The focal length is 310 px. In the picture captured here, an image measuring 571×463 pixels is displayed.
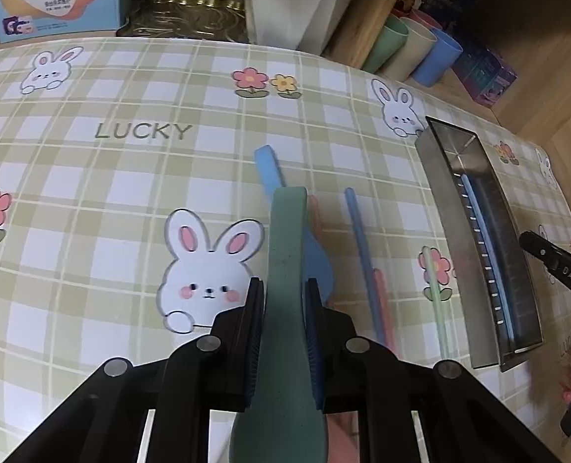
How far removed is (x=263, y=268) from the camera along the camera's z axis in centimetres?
22.4

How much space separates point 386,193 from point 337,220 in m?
0.070

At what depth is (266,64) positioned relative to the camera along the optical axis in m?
0.332

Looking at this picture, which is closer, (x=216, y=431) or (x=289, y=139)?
(x=216, y=431)

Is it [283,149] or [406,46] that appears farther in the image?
[406,46]

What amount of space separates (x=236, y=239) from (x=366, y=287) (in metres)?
0.110

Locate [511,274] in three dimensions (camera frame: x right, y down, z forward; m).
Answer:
(0.255, 0.055, 0.275)

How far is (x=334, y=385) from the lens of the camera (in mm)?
66

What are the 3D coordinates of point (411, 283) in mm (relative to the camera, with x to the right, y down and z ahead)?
(112, 47, 253)

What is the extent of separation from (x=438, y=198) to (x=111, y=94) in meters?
0.368

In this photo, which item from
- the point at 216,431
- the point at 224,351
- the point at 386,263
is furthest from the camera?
the point at 386,263

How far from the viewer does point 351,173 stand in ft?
0.956

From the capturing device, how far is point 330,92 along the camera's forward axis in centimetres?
34.0

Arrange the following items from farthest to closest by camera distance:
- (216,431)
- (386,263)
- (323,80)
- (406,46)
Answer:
1. (406,46)
2. (323,80)
3. (386,263)
4. (216,431)

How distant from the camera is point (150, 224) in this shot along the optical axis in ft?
0.703

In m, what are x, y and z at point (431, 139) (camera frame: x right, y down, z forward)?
(0.166, -0.102, 0.306)

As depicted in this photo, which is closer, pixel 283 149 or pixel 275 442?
pixel 275 442

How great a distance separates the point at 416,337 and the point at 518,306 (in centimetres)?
15.1

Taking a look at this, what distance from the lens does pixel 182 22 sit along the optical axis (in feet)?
1.283

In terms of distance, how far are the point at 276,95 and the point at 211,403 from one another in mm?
318

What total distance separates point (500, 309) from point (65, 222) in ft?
1.394

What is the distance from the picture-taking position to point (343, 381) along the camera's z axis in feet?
0.220

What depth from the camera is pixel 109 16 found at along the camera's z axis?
32.3cm
